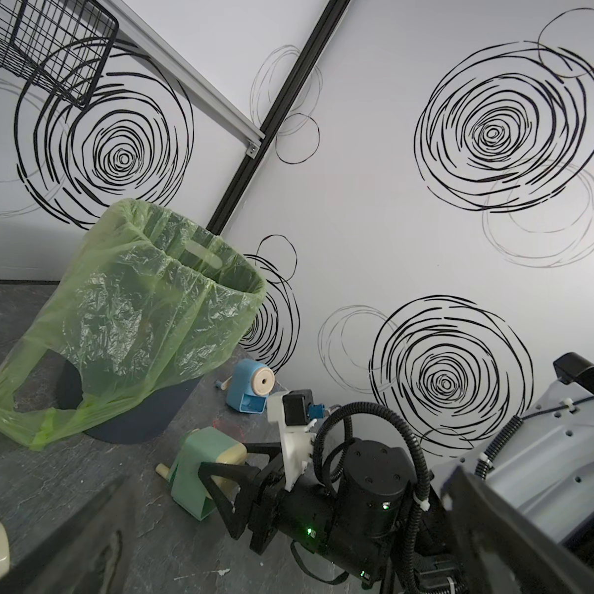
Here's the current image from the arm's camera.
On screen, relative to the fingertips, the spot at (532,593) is lower.
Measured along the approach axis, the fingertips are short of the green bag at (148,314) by 0.220 meters.
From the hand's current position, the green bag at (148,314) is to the left.
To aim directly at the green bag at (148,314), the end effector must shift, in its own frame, down.
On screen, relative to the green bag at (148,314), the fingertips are lower.
